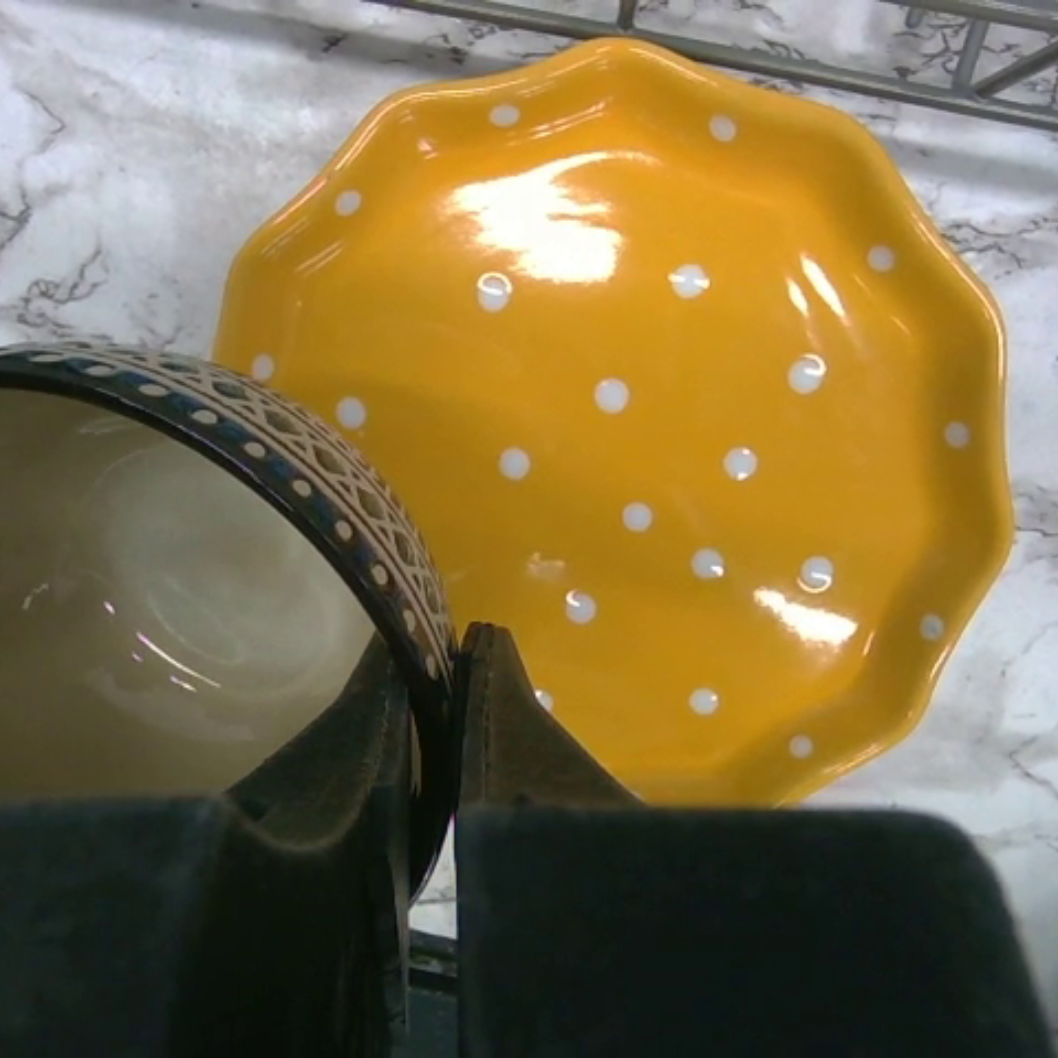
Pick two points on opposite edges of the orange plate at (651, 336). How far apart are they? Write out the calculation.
Real span ≈ 18.1 cm
Edges: (388, 101), (945, 657)
Span in the image = √((945 - 388)² + (657 - 101)²) = 787 px
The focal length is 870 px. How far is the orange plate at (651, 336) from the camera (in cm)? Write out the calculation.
Depth = focal length · real span / span in the image = 870 · 18.1 / 787 = 20.0 cm
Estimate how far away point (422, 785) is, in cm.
11.8
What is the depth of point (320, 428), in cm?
12.8
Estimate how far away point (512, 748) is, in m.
0.092
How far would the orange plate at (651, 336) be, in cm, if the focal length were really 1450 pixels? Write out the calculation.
Depth = focal length · real span / span in the image = 1450 · 18.1 / 787 = 33.3 cm
